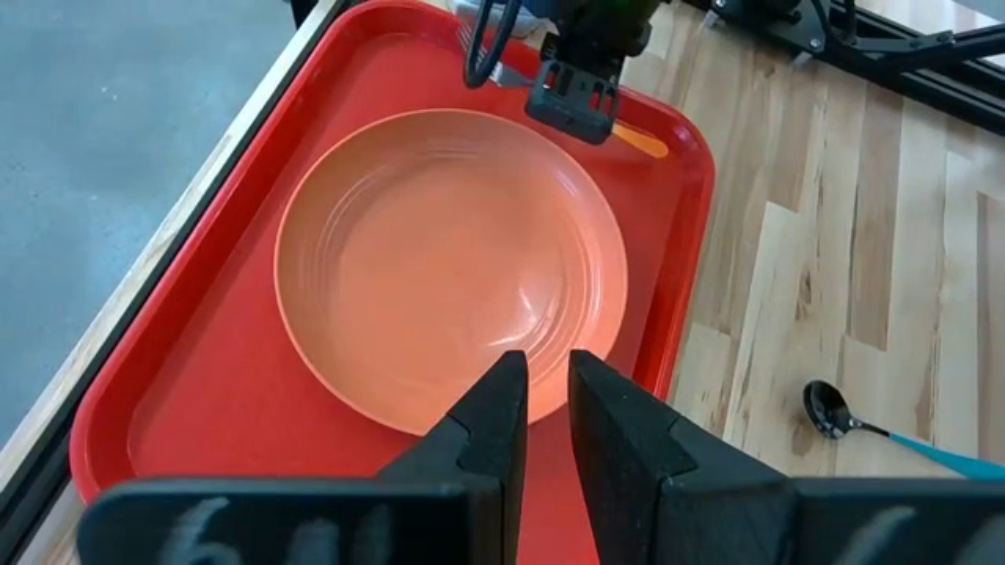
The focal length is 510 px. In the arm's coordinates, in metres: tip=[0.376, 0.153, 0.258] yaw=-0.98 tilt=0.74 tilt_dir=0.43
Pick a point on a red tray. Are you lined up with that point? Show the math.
Red tray: at (208, 405)
Where the gripper would land, going straight down: (470, 456)
Error right in the picture: about -0.176 m
Error up in the picture: about 0.032 m
Picture right, in the arm's axes = (cos(yaw), sin(yaw)) = (cos(-0.98), sin(-0.98)) = (0.557, -0.830)
Picture up, in the arm's axes = (-sin(yaw), cos(yaw)) = (0.830, 0.557)
Move = error right * picture right + error up * picture up = -0.176 * (0.557, -0.830) + 0.032 * (0.830, 0.557) = (-0.071, 0.164) m
Target = tip + move = (0.376, 0.153) + (-0.071, 0.164) = (0.305, 0.317) m
Length of the move = sqrt((-0.071)^2 + 0.164^2) = 0.179 m
Lined up (within 0.02 m)? 0.179 >= 0.02, so no
